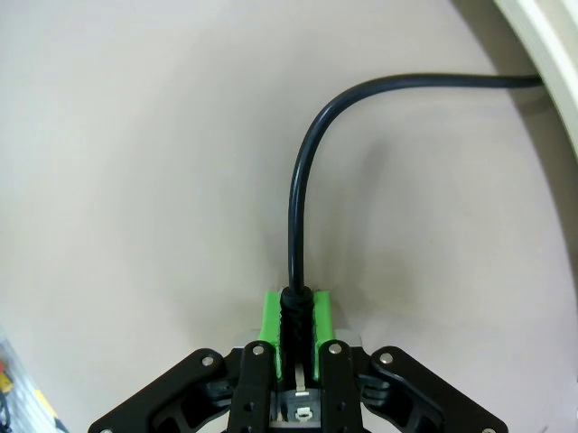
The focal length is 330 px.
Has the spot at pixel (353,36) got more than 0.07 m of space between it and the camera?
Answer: yep
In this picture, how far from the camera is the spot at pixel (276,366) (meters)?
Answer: 0.101 m
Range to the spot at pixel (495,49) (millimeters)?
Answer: 140 mm
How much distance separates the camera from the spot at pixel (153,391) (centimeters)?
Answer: 8.3 cm
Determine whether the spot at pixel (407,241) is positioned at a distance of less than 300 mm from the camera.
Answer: yep
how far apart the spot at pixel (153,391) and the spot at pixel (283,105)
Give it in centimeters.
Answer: 13.6 cm
